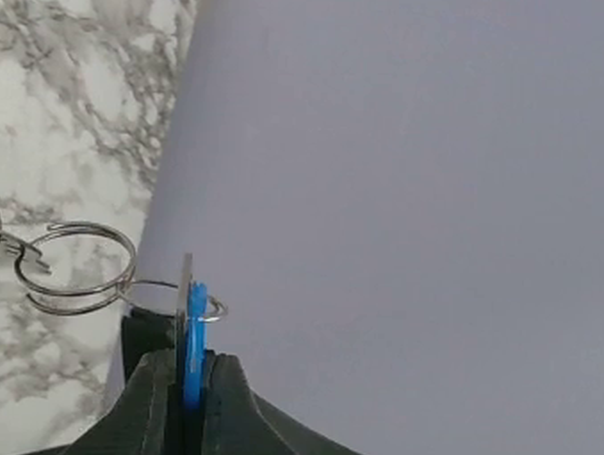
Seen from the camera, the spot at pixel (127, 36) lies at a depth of 63 cm.
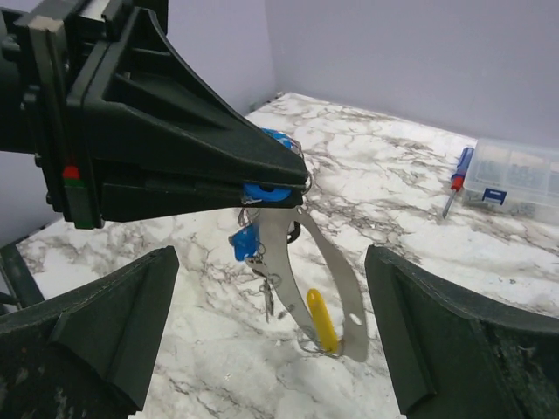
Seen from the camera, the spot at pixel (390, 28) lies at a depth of 65 cm.
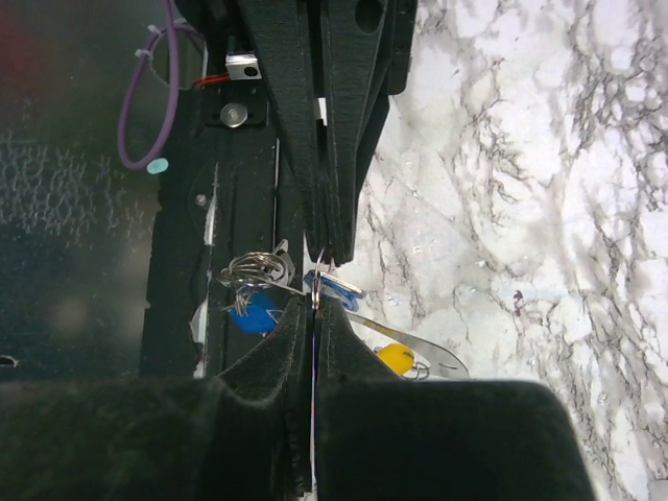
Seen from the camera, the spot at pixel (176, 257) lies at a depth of 41 cm.
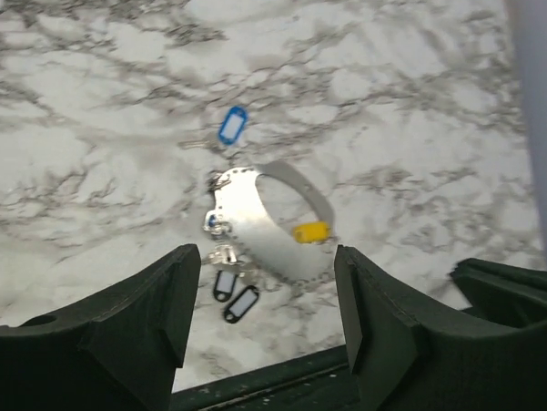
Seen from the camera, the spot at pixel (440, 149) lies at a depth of 54 cm.
